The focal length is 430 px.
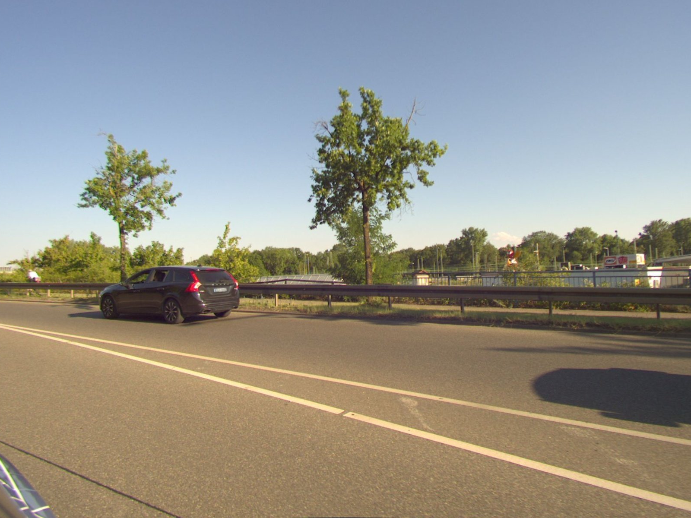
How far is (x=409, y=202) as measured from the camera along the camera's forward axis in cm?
1444

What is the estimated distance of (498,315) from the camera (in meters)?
11.0

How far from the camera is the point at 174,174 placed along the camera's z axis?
19600 millimetres

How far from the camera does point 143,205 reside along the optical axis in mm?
19803

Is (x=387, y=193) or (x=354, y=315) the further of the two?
(x=387, y=193)

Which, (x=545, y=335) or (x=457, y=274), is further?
(x=457, y=274)

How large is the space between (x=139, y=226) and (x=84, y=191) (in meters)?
2.74

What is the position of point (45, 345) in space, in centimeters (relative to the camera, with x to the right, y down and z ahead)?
(-578, 161, 831)

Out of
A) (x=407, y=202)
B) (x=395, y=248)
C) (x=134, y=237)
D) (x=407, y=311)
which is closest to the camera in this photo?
(x=407, y=311)

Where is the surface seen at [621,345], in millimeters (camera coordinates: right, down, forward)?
(4671, 1430, 7274)

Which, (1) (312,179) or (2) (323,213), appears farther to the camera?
(2) (323,213)

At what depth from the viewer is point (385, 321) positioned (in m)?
10.7

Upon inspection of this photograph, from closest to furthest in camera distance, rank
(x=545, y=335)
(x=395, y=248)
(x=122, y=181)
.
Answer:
(x=545, y=335) < (x=395, y=248) < (x=122, y=181)

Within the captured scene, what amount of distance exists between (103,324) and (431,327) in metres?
8.51

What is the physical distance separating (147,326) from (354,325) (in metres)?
5.24

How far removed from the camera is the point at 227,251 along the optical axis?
22.7 m

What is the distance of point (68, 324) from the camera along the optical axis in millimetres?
11470

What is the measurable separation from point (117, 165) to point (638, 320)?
18.8 m

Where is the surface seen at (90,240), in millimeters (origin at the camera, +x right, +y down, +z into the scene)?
(-19070, -1341, 32262)

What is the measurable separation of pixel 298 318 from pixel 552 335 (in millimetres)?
6463

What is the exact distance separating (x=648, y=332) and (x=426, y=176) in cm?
781

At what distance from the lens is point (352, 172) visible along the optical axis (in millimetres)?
12483

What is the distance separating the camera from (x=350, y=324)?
1045 centimetres
